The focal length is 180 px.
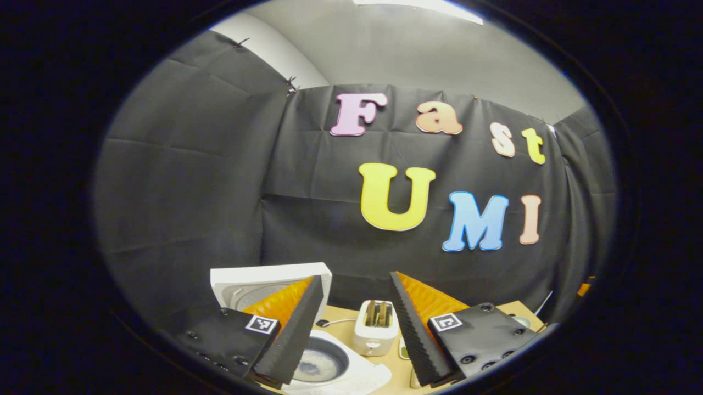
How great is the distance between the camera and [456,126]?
74.7 centimetres

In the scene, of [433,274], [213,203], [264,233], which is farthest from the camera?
[264,233]

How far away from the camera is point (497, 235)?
2.127 feet

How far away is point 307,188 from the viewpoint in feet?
2.856

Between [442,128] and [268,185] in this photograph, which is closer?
[442,128]

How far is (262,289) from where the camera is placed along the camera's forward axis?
0.818ft

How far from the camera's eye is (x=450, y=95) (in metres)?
0.741

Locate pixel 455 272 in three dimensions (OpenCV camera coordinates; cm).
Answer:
(51.7, 41.2, 71.2)

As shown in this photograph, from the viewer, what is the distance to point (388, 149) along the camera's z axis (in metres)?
0.818

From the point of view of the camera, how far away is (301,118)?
91.5 cm

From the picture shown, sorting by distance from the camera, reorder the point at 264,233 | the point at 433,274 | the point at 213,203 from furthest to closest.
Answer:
the point at 264,233
the point at 433,274
the point at 213,203

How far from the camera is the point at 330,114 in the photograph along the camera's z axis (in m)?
0.885

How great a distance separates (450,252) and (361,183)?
0.588 m

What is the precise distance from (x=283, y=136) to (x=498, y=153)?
1230mm

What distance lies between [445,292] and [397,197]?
637 millimetres

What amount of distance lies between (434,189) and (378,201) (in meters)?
0.280

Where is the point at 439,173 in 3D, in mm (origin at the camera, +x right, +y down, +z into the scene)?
(416, -150, 767)

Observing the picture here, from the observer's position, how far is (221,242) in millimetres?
625

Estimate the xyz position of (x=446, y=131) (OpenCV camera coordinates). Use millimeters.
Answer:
(489, -415, 761)

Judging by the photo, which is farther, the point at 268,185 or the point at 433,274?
the point at 268,185

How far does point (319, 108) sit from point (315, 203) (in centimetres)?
64.3

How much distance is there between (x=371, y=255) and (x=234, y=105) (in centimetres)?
109.5
